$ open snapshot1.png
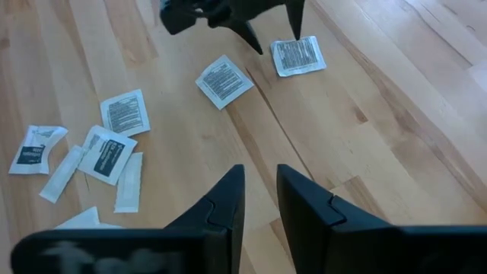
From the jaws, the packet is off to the left as seen in the photo.
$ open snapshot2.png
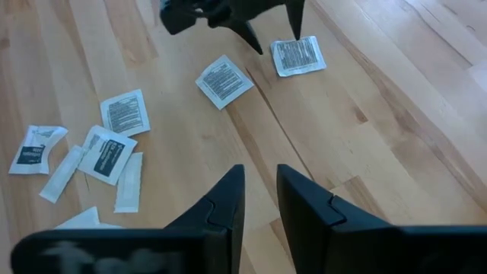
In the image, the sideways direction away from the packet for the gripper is right.
